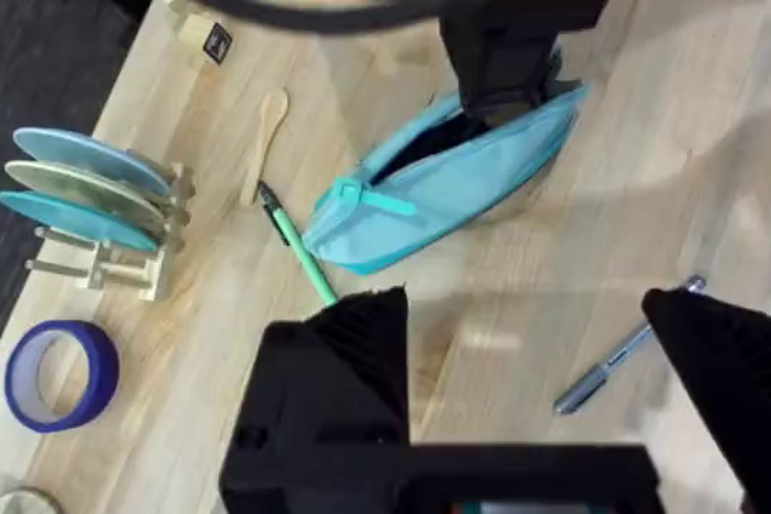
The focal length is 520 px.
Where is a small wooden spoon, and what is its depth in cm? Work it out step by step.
Pixel: (274, 106)
Endpoints: (252, 203), (278, 90)
Apparent span = √((278 − 252)² + (203 − 90)²) = 116 px
Actual span ≈ 10.7 cm
Distance from the camera = focal length × actual span / apparent span = 520 × 10.7 / 116 = 48.0 cm
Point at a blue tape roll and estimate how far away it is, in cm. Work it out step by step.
Pixel: (33, 413)
Endpoints: (6, 376), (117, 376)
Apparent span = 117 − 6 = 111 px
Actual span ≈ 10.1 cm
Distance from the camera = focal length × actual span / apparent span = 520 × 10.1 / 111 = 47.3 cm
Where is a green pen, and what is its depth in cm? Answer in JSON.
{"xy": [274, 209], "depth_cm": 45.3}
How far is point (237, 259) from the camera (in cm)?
46.2
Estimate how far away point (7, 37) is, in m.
1.718
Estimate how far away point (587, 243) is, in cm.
40.5
